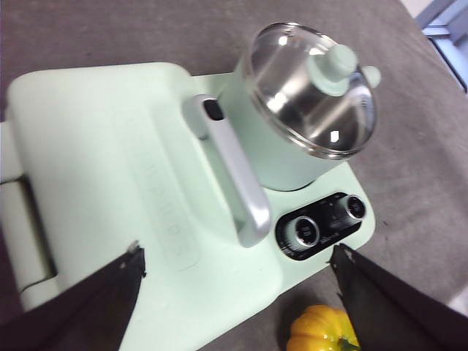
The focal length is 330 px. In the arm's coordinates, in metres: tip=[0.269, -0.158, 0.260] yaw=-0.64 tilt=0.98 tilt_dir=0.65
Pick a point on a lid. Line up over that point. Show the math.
Lid: at (308, 84)
Where the gripper would land: (163, 320)
Gap right in the picture ≈ 0.096 m
Gap up in the picture ≈ 0.199 m
Picture right, in the arm's axes = (cos(yaw), sin(yaw)) = (cos(-0.64), sin(-0.64)) = (0.802, -0.597)
Picture up, in the arm's axes = (-sin(yaw), cos(yaw)) = (0.597, 0.802)
Move = gap right × picture right + gap up × picture up = 0.096 × (0.802, -0.597) + 0.199 × (0.597, 0.802) = (0.196, 0.102) m
Target = tip + move = (0.269, -0.158) + (0.196, 0.102) = (0.465, -0.056) m
Length of the move = √(0.196² + 0.102²) = 0.221 m
Lined up before moving (within 0.02 m)? 0.221 ≥ 0.02, so no
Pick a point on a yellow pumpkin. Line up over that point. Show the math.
Yellow pumpkin: at (324, 328)
Where the gripper would land: (163, 320)
Gap right in the picture ≈ 0.175 m
Gap up in the picture ≈ 0.011 m, after correcting for the viewing angle (in raw pixels, the point is below the landing spot)
Picture right, in the arm's axes = (cos(yaw), sin(yaw)) = (cos(-0.64), sin(-0.64)) = (0.802, -0.597)
Picture up, in the arm's axes = (-sin(yaw), cos(yaw)) = (0.597, 0.802)
Move = gap right × picture right + gap up × picture up = 0.175 × (0.802, -0.597) + 0.011 × (0.597, 0.802) = (0.147, -0.096) m
Target = tip + move = (0.269, -0.158) + (0.147, -0.096) = (0.416, -0.254) m
Length of the move = √(0.147² + (-0.096)²) = 0.176 m
Lined up before moving (within 0.02 m)? 0.176 ≥ 0.02, so no
